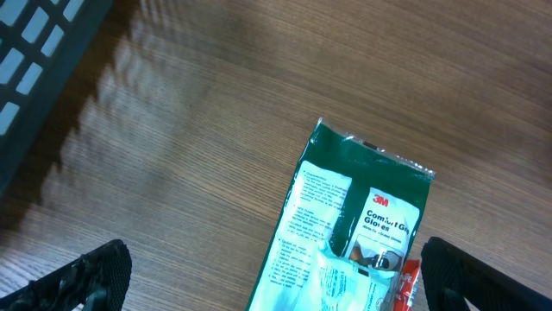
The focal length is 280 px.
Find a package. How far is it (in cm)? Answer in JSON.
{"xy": [359, 190], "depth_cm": 27.2}
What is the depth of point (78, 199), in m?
0.262
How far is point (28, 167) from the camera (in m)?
0.263
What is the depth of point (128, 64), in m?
0.289
